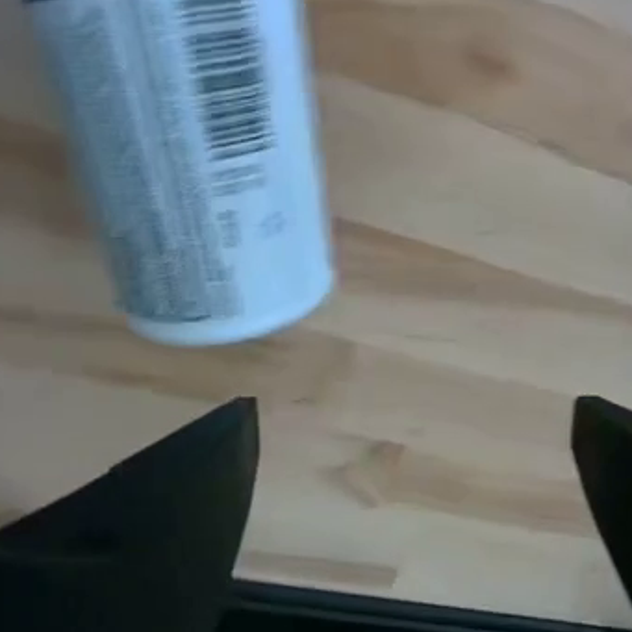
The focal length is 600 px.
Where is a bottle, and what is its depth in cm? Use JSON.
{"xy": [178, 151], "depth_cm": 12.3}
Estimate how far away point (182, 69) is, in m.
0.118
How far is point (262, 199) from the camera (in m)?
0.137
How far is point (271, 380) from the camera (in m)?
0.226
